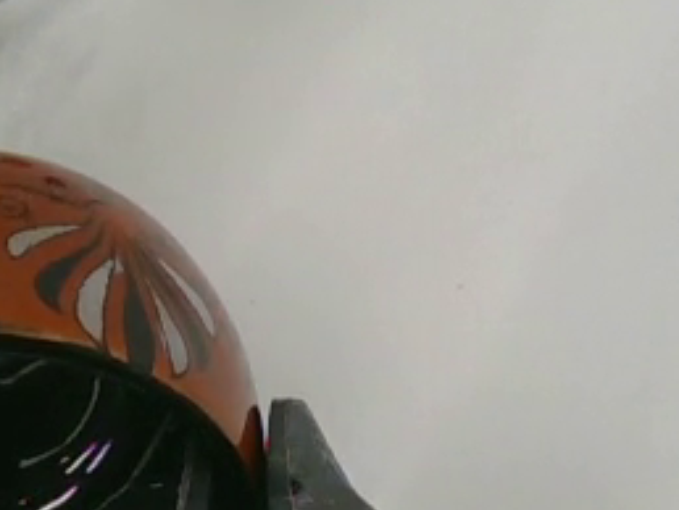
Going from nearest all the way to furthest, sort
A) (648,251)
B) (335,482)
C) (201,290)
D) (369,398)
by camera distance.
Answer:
(335,482), (201,290), (369,398), (648,251)

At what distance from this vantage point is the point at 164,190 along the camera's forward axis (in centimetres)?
35.9

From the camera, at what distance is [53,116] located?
36.8 centimetres

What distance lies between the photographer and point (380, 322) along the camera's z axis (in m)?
0.347

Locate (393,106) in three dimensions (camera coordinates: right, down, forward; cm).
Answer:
(1.9, -5.4, 38.0)

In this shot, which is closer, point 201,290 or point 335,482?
point 335,482

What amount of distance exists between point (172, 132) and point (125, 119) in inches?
0.71

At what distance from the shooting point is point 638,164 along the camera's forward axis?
14.90 inches

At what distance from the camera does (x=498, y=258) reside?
0.360 m

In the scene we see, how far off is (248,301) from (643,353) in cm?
13.3

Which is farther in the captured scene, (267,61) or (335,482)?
(267,61)

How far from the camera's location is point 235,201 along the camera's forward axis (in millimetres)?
360

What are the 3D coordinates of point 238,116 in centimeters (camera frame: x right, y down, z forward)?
(-3.7, -5.0, 37.3)

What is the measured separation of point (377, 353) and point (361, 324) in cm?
1.1

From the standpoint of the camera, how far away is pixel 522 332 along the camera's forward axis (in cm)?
35.0

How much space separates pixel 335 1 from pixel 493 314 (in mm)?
136

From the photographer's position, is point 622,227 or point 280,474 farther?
point 622,227

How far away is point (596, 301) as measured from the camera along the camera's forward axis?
14.02 inches

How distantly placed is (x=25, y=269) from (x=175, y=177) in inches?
10.07

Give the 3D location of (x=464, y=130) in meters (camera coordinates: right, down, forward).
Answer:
(0.045, -0.045, 0.379)

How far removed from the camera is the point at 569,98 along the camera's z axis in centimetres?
38.8

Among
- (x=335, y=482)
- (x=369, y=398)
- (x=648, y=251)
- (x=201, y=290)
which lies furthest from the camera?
(x=648, y=251)

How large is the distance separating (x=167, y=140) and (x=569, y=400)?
0.165 m
